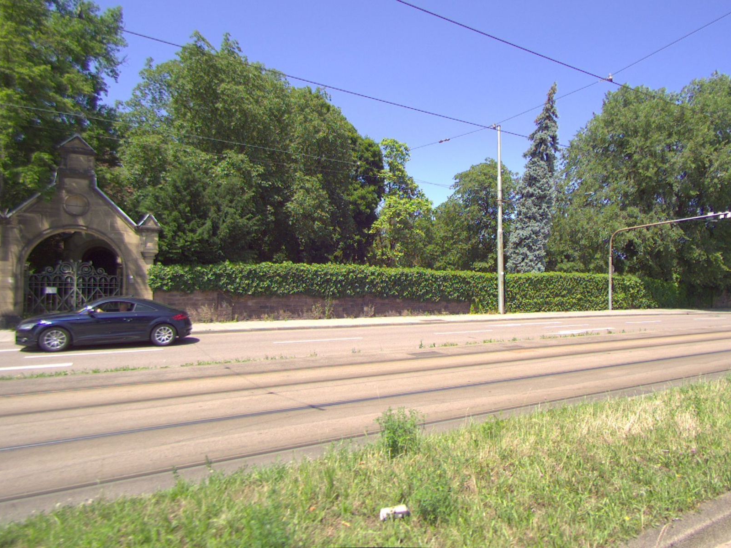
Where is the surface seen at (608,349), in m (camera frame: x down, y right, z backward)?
(1.85, 6.16, -11.18)

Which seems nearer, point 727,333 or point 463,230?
point 727,333

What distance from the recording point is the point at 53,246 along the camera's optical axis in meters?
33.3

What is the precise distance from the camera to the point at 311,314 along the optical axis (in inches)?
824

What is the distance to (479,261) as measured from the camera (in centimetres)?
3666

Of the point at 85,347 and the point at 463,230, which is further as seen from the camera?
the point at 463,230

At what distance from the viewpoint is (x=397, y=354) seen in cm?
1069

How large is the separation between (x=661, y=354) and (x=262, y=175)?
17270 mm

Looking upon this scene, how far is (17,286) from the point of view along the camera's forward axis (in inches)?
626

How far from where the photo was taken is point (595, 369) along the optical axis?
8522mm

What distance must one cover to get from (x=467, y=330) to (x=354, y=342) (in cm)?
537

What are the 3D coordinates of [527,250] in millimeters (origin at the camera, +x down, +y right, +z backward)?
(-1554, 10926, -29920)

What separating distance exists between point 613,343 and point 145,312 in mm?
13126

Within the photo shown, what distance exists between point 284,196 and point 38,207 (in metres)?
10.3

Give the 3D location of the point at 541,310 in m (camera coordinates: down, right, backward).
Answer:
(2.05, 10.14, -25.59)

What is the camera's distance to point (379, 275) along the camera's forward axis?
22360 mm

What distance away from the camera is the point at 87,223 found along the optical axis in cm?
1680

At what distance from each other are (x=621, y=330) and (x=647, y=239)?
19483 mm

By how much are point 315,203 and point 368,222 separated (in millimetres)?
19181

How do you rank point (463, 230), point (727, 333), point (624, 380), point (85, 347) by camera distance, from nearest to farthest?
point (624, 380), point (85, 347), point (727, 333), point (463, 230)

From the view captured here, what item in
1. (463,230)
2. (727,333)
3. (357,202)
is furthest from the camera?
(357,202)

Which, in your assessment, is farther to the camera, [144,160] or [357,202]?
[357,202]

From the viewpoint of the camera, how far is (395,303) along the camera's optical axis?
23.2 meters
